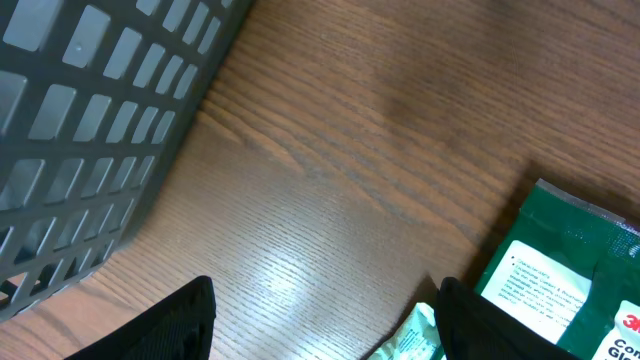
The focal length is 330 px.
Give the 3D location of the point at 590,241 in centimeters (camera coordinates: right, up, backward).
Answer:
(17.5, -4.0, -20.9)

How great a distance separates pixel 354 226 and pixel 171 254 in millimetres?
168

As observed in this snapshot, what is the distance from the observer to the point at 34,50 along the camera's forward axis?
120 mm

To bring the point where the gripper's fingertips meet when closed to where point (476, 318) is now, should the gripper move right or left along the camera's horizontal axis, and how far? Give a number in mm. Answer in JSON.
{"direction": "right", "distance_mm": 35}

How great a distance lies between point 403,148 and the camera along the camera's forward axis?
0.854ft

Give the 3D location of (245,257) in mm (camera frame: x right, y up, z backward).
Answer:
(-67, -68, -284)

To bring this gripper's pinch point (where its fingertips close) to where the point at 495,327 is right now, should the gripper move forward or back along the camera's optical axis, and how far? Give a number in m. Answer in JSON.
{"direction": "back", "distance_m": 0.030}

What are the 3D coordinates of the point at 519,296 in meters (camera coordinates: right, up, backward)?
(0.130, -0.077, -0.213)

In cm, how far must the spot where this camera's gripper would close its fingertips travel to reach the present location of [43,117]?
14.0

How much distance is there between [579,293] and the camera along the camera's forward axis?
20.4 centimetres

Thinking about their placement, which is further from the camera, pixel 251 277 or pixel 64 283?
pixel 251 277

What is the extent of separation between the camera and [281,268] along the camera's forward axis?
27.9 centimetres

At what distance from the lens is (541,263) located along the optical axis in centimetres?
21.2

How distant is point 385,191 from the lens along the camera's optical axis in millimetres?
264

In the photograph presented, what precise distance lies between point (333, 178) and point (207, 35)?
140 millimetres

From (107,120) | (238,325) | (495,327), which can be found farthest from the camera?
(238,325)

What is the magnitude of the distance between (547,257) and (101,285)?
37.4 cm

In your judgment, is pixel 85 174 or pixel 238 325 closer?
pixel 85 174

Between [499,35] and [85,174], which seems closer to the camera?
[85,174]

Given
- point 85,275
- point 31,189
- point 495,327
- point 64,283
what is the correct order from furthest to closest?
point 85,275 → point 64,283 → point 31,189 → point 495,327

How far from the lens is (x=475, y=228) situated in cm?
25.4

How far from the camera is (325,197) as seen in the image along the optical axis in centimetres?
27.1

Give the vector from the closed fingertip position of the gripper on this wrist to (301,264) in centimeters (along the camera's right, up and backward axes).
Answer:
(-1.7, -3.8, -18.1)

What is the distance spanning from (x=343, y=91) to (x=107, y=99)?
0.165m

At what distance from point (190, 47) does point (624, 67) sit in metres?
0.308

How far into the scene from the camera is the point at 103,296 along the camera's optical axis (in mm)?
307

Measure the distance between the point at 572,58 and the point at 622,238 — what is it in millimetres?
133
